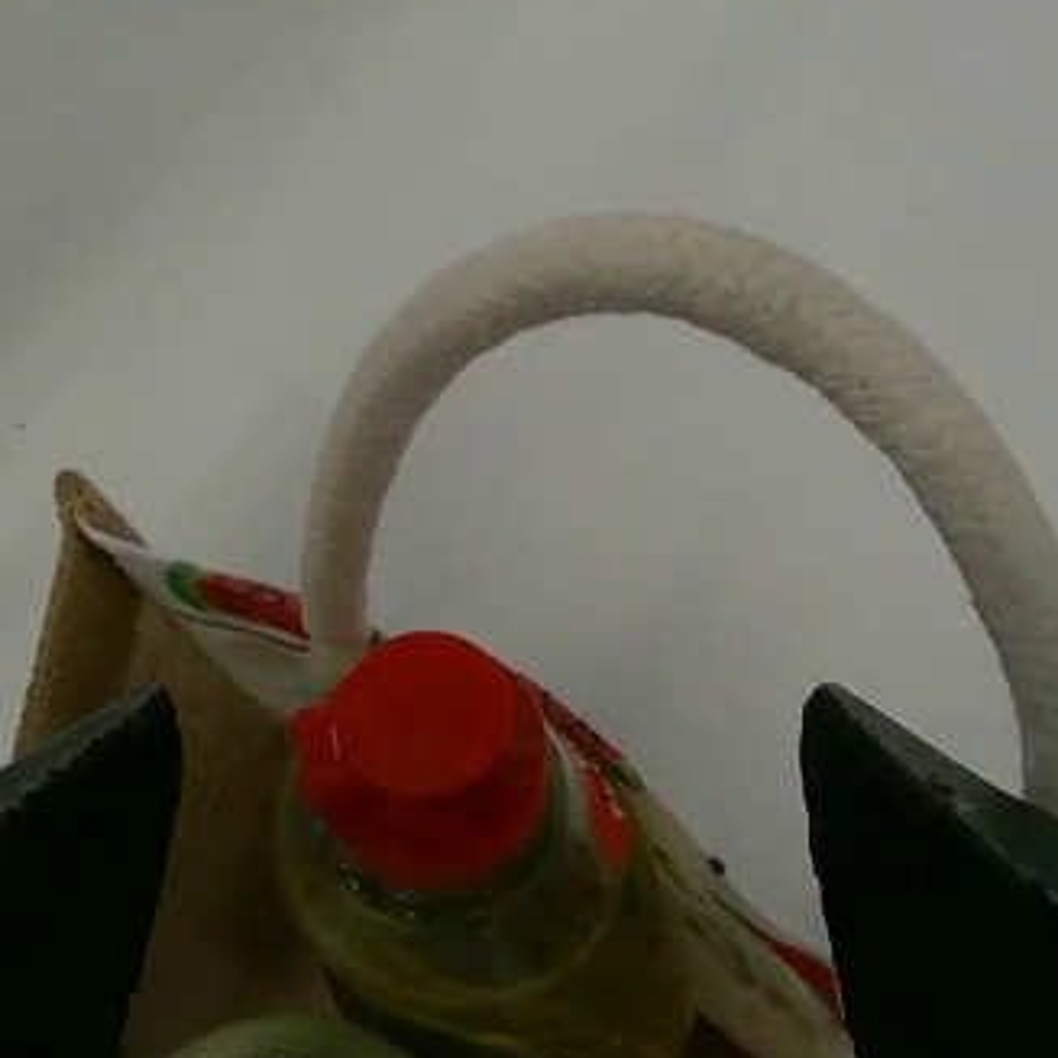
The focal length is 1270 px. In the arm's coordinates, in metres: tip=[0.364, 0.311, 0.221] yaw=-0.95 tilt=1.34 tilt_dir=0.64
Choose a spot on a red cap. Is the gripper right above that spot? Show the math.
Red cap: at (438, 752)
Going straight down, the gripper lands at: (485, 710)
Error right in the picture ≈ -0.005 m
Error up in the picture ≈ -0.007 m
Picture right, in the arm's axes = (cos(yaw), sin(yaw)) = (cos(-0.95), sin(-0.95)) = (0.582, -0.813)
Picture up, in the arm's axes = (-sin(yaw), cos(yaw)) = (0.813, 0.582)
Move = error right × picture right + error up × picture up = -0.005 × (0.582, -0.813) + (-0.007) × (0.813, 0.582) = (-0.009, 0.000) m
Target = tip + move = (0.364, 0.311) + (-0.009, 0.000) = (0.355, 0.311) m
Length of the move = √((-0.009)² + 0.000²) = 0.009 m
Lined up (within 0.02 m)? 0.009 < 0.02, so yes
